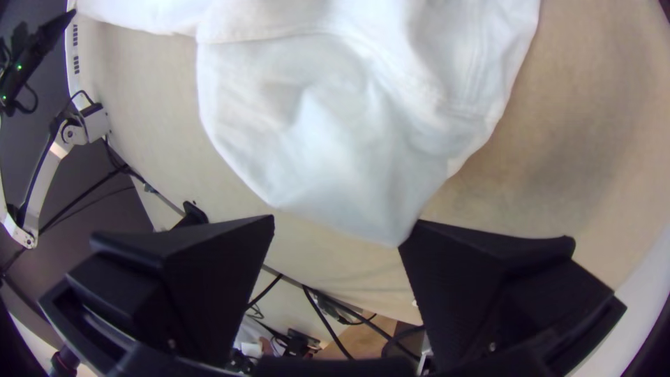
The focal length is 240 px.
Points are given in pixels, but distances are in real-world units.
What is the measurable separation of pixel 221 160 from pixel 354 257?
0.153 m

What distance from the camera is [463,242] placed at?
0.201 ft

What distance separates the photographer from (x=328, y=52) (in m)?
0.113

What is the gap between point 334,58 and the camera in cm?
11.3

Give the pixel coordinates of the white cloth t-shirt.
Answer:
[314, 146]

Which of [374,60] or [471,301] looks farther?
[374,60]

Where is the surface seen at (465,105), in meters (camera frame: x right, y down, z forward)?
(0.061, -0.026, 0.099)

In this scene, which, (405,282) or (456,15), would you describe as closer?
(456,15)

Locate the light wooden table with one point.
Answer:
(578, 133)

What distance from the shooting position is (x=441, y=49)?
94 mm

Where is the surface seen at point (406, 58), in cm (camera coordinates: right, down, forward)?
(3.2, -4.6, 9.9)

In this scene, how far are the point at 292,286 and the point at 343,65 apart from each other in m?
0.278

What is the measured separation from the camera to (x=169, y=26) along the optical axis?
155 millimetres

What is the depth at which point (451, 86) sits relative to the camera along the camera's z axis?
0.320 ft

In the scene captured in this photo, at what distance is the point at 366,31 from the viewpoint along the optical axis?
10.3 centimetres

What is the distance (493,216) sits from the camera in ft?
0.457

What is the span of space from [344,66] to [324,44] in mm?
16

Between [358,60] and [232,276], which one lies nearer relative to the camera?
[232,276]

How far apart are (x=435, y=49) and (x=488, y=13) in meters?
0.034
